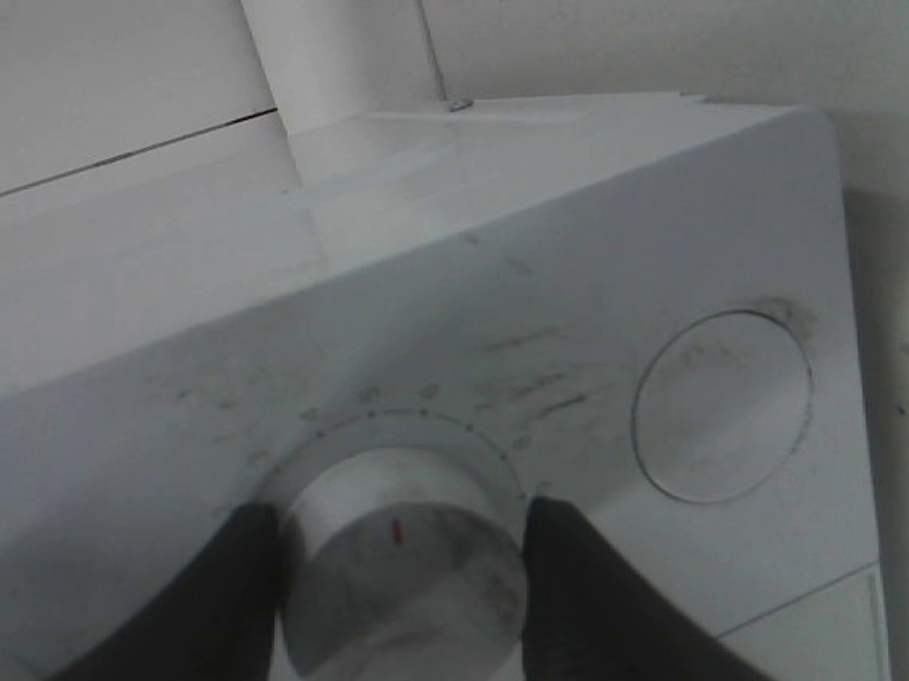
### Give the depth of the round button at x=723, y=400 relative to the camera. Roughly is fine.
14 centimeters.

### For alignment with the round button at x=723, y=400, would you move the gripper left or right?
Right.

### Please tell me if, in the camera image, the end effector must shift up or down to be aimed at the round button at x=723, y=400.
Up.

